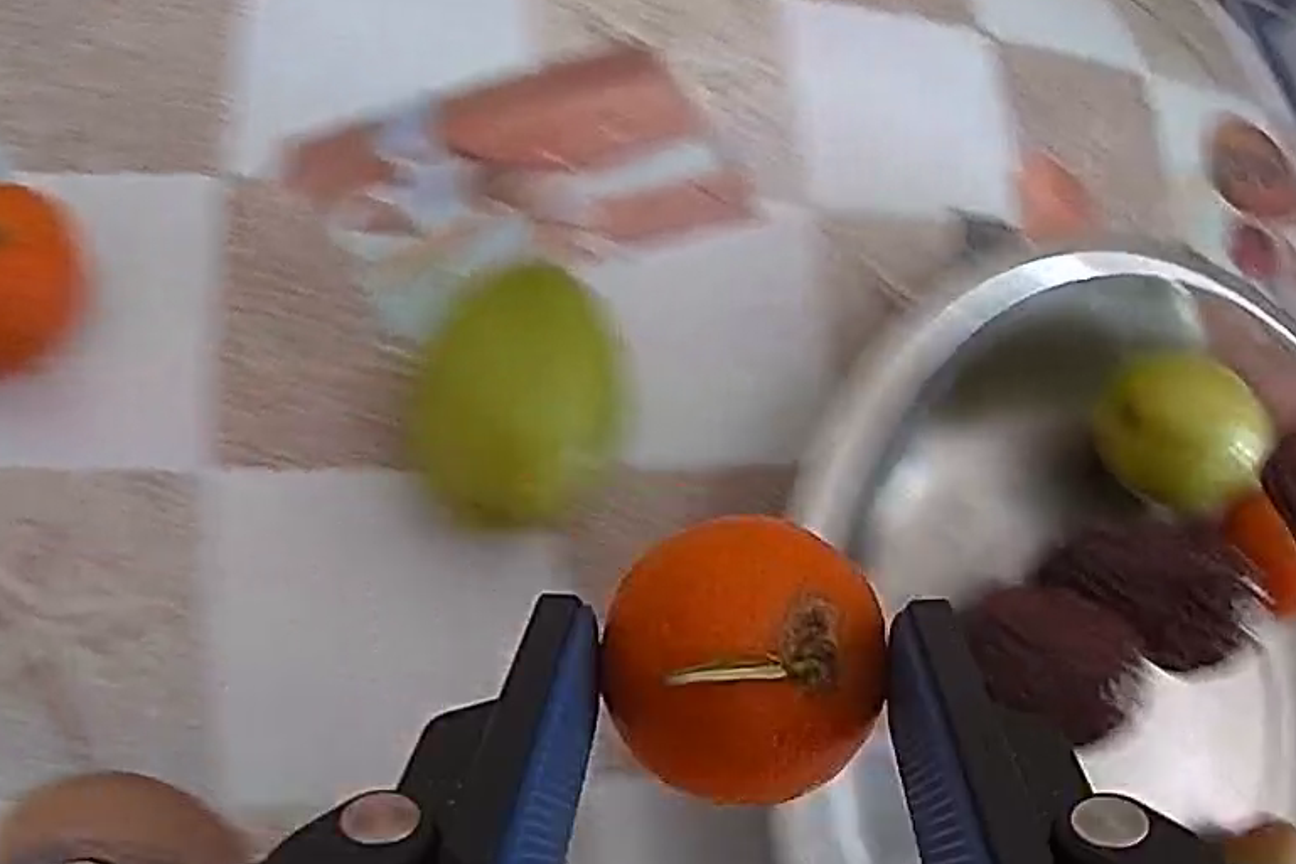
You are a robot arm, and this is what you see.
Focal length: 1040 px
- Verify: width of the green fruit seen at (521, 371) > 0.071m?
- no
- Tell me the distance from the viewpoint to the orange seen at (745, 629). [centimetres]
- 10.8cm
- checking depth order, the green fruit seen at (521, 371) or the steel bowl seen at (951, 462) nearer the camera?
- the green fruit
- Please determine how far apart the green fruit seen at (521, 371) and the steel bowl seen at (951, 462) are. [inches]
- 4.3in
